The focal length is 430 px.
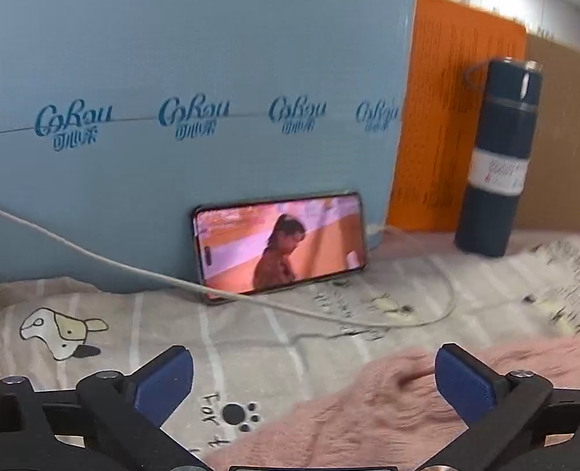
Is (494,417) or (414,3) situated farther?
(414,3)

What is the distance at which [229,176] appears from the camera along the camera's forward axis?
334 millimetres

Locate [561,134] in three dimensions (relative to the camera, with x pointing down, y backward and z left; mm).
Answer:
(-149, -517, -388)

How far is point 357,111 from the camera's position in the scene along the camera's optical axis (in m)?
0.375

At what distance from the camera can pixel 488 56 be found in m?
0.450

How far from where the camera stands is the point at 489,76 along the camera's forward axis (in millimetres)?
405

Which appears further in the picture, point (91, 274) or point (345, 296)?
point (345, 296)

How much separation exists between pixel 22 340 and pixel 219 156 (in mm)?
193

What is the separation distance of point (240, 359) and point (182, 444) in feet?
0.223

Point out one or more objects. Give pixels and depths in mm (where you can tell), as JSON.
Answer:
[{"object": "pink knitted sweater", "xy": [572, 380]}, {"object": "blue box", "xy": [130, 92], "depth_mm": 272}, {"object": "dark blue flask", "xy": [499, 161], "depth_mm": 421}, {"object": "orange box", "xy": [452, 126], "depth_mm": 477}, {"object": "grey printed bedsheet", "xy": [257, 328], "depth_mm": 284}, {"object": "phone", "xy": [280, 247], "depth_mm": 356}]

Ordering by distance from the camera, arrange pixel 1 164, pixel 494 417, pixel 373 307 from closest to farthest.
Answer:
pixel 494 417
pixel 1 164
pixel 373 307

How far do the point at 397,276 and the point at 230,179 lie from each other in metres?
0.178

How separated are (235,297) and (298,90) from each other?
0.172 m

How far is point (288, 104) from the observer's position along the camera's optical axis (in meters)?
0.337

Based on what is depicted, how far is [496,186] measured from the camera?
43.0 cm

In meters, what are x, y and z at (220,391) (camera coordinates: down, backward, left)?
(0.084, -0.219, 0.038)

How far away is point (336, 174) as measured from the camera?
1.270ft

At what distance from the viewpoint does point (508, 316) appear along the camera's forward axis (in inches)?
11.85
